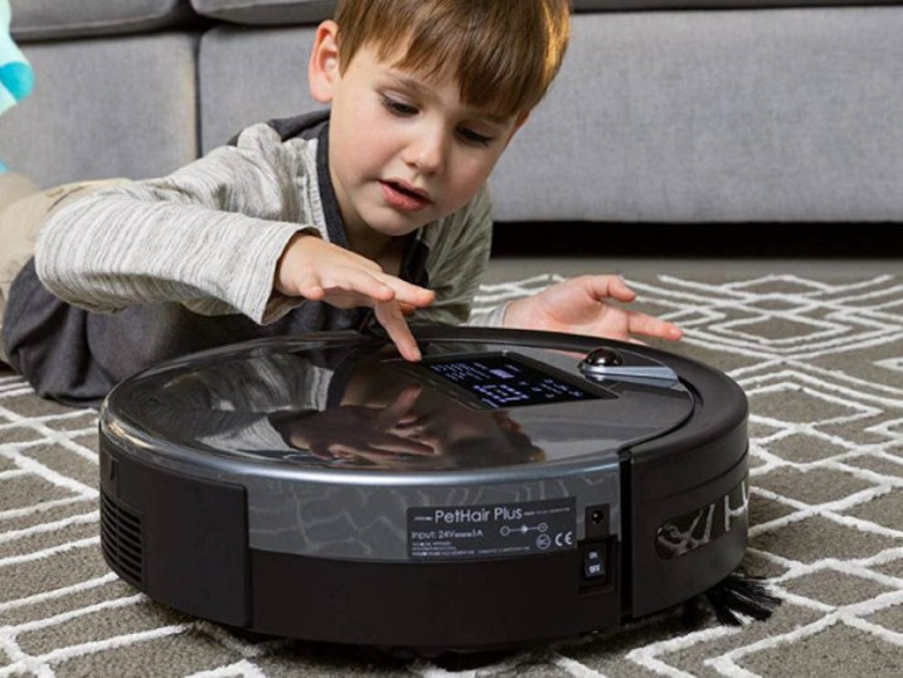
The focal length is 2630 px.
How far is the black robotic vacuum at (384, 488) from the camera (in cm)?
129.2
